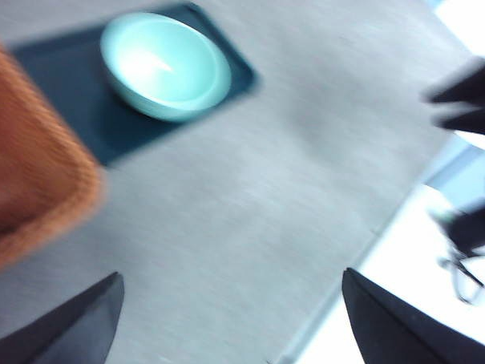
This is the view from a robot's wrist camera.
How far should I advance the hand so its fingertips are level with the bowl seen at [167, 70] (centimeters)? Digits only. 35.0
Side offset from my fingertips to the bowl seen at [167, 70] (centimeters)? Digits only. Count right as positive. -8.1
